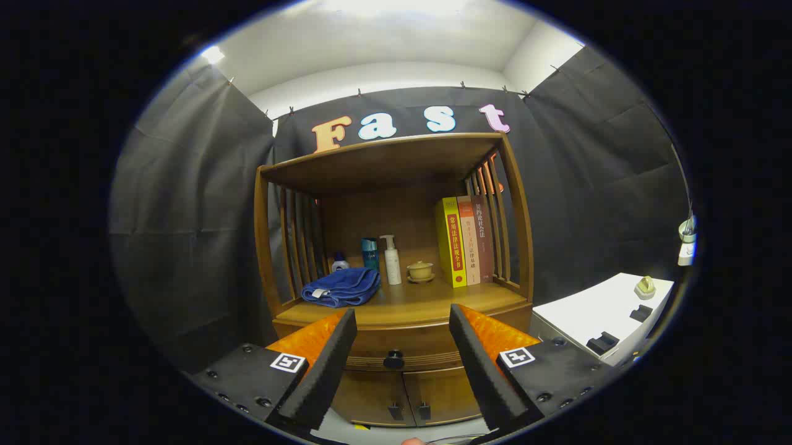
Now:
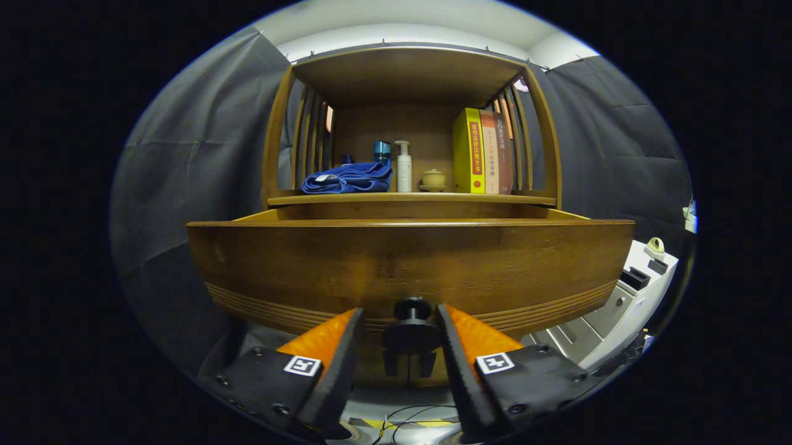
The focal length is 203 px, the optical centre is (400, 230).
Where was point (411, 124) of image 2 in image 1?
[393, 212]
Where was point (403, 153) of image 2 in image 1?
[389, 247]
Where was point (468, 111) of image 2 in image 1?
[445, 202]
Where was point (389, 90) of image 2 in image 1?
[366, 182]
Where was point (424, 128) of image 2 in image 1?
[406, 216]
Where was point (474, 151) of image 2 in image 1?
[453, 247]
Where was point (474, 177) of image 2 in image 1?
[455, 273]
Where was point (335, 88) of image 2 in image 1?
[312, 184]
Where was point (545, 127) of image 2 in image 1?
[521, 226]
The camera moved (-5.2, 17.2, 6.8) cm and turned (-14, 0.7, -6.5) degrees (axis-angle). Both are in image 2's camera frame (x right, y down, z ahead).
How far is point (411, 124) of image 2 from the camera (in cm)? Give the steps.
In image 1: (393, 212)
Lens distortion: too large to triangulate
Depth ≈ 60.9 cm
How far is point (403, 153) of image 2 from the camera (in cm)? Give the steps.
In image 1: (389, 247)
Lens distortion: too large to triangulate
Depth ≈ 59.5 cm
